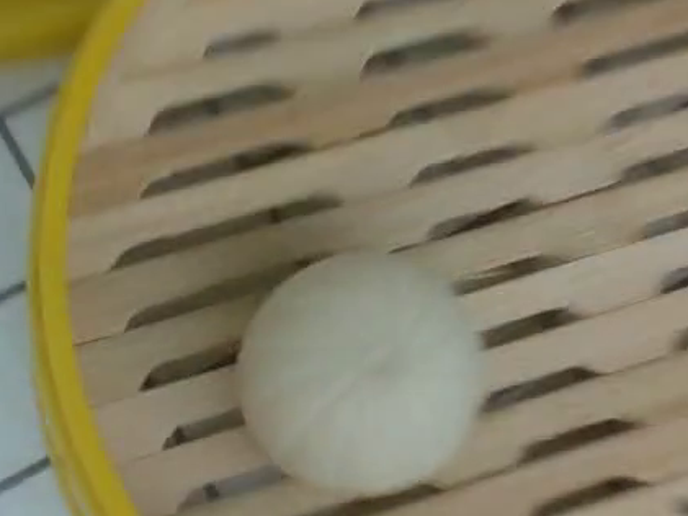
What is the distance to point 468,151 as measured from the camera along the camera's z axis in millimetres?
322

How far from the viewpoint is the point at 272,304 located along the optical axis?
287mm

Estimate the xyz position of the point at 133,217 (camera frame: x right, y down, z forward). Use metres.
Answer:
(-0.042, -0.008, 0.294)

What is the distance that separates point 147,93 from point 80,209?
0.03 metres

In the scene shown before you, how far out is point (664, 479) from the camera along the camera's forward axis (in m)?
0.31

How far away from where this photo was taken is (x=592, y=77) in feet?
1.10

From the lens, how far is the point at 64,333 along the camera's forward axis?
0.27 meters

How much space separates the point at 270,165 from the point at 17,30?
6.7 centimetres

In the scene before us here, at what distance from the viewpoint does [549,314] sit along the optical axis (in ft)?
1.05

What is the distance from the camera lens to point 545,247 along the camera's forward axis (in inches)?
12.59

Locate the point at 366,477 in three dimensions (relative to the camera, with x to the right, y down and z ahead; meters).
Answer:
(0.004, 0.042, 0.282)

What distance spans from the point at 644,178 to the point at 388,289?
0.08 m

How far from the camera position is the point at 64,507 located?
324mm

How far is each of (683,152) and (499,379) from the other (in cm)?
7.1

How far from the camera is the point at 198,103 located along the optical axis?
0.32m

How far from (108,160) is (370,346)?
0.210ft

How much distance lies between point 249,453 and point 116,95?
75 millimetres

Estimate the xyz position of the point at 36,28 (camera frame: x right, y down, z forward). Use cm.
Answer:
(-6.8, -5.1, 32.7)
